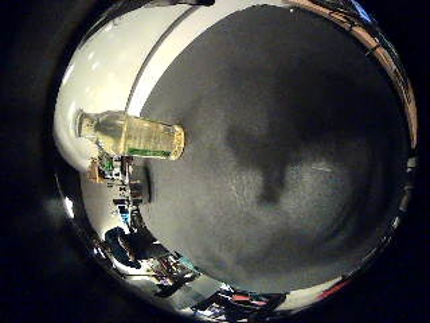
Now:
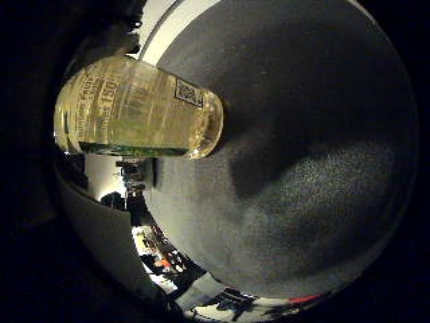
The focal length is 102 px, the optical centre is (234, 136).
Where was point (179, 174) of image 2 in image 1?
[161, 183]
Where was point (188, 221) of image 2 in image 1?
[167, 210]
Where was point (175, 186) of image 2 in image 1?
[160, 191]
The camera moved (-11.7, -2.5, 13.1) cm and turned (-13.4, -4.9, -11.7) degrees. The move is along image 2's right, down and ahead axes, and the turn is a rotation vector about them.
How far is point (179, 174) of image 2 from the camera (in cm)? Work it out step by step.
Same point in image 1: (161, 183)
Lens distortion: too large to triangulate
Depth by eye ≈ 13.5 cm
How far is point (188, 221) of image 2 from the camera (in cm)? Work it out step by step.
Same point in image 1: (167, 210)
Lens distortion: too large to triangulate
Depth by eye ≈ 11.7 cm
